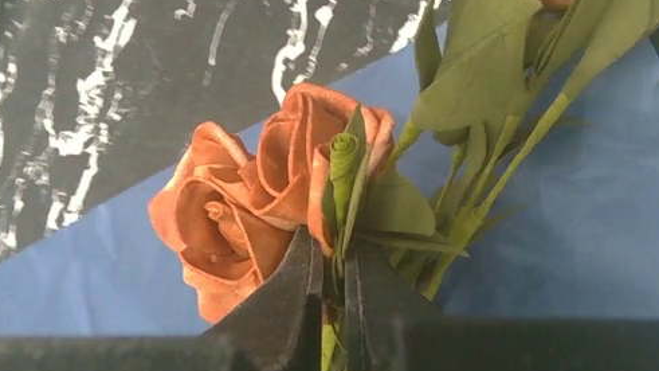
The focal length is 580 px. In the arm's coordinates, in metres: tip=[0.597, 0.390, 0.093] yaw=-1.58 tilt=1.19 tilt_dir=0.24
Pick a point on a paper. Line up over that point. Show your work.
Paper: pixel (635, 249)
Where the gripper would land: (315, 229)
Offset right in the picture: about 0.068 m
Offset up in the picture: about -0.005 m
Picture right, in the arm's axes = (cos(yaw), sin(yaw)) = (cos(-1.58), sin(-1.58)) = (-0.009, -1.000)
Picture up, in the arm's axes = (-sin(yaw), cos(yaw)) = (1.000, -0.009)
Move = offset right * picture right + offset up * picture up = 0.068 * (-0.009, -1.000) + (-0.005) * (1.000, -0.009) = (-0.006, -0.068) m
Goal = tip + move = (0.597, 0.390) + (-0.006, -0.068) = (0.591, 0.322) m
Distance to move = sqrt((-0.006)^2 + (-0.068)^2) = 0.068 m
Lined up before the move (within 0.02 m)? 0.068 >= 0.02, so no
